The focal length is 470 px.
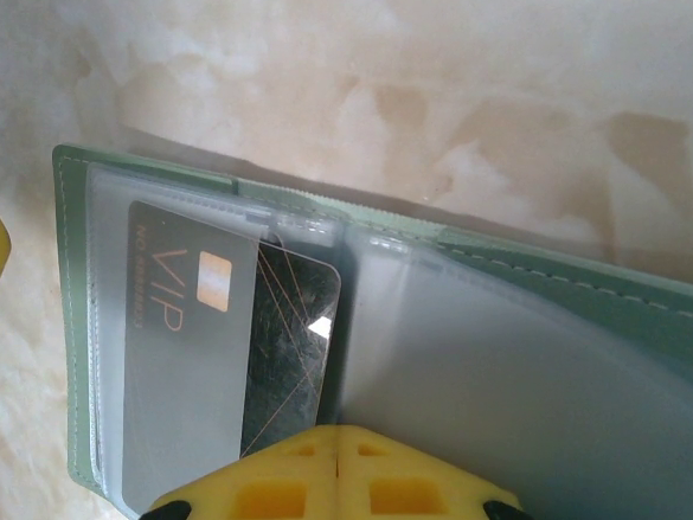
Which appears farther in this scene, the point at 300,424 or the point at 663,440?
the point at 300,424

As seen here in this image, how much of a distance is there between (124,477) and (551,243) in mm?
126

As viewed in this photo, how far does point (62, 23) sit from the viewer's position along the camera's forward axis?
124 millimetres

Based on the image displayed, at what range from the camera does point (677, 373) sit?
6.2 centimetres

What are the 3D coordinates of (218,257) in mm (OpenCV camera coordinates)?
(-26, 0, 96)

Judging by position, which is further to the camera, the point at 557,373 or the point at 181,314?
the point at 181,314

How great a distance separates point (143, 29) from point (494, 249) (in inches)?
3.73

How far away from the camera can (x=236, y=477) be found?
0.229 ft

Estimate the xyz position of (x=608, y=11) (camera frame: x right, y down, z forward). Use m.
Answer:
(0.034, -0.033, 0.062)

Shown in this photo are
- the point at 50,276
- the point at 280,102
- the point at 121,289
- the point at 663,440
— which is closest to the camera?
the point at 663,440

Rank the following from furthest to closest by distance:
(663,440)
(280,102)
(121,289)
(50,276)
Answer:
(50,276), (121,289), (280,102), (663,440)

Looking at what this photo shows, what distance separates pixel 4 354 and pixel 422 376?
17.6 centimetres

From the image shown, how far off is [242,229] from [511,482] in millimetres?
66

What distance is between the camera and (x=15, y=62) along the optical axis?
14.0 cm

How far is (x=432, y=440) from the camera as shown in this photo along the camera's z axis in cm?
8.1

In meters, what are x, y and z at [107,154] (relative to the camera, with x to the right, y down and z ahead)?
(-0.060, -0.026, 0.115)

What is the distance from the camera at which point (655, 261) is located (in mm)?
63

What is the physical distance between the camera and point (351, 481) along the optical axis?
2.69 inches

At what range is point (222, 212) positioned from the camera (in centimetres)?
9.4

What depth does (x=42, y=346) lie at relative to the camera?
6.23 inches

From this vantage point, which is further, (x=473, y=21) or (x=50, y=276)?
(x=50, y=276)

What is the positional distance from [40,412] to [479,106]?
0.18m

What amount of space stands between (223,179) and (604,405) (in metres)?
0.08
